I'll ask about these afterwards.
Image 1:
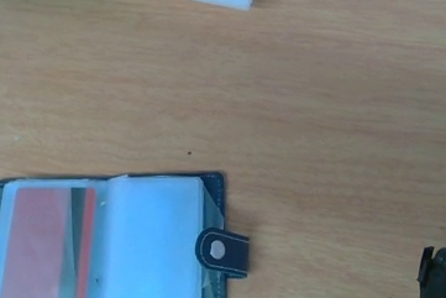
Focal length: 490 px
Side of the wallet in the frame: left.
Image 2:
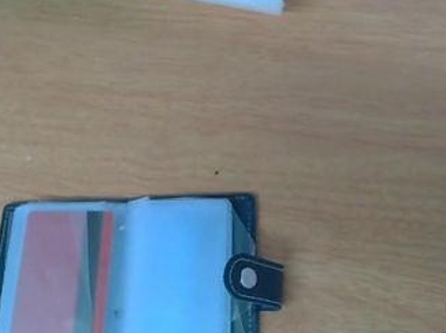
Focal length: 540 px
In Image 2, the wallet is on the left.
